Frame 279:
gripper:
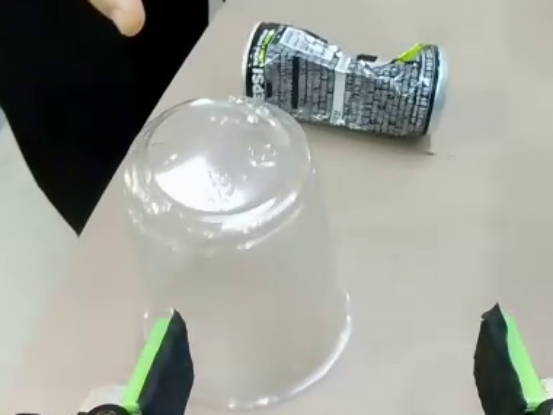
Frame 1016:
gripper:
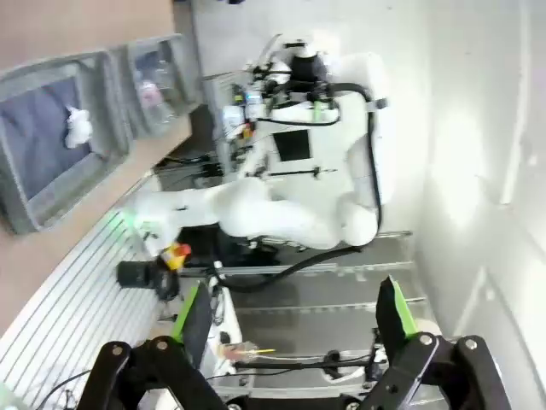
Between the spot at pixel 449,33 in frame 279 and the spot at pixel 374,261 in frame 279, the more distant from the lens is the spot at pixel 449,33 in frame 279.
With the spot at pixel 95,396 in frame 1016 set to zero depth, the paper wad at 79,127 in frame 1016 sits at 37.1 centimeters.
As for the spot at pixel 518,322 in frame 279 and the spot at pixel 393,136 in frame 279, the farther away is the spot at pixel 393,136 in frame 279.
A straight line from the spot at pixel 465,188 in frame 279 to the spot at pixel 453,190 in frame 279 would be 0.7 centimeters long.
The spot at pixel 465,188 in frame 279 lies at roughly 27.5 centimeters from the camera.
